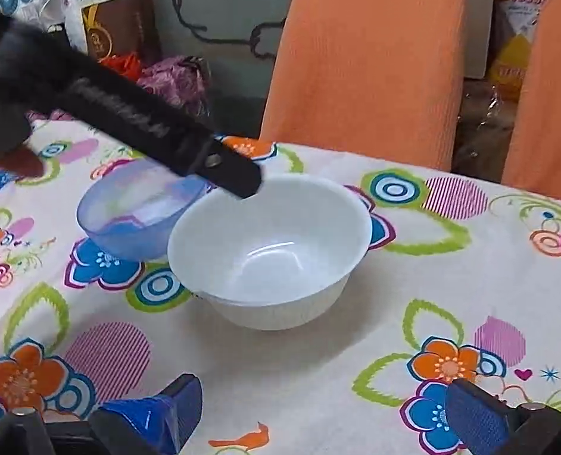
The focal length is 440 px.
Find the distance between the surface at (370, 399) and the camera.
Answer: 8.2 in
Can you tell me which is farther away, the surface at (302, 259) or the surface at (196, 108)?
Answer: the surface at (196, 108)
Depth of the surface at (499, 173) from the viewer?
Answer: 36.2 in
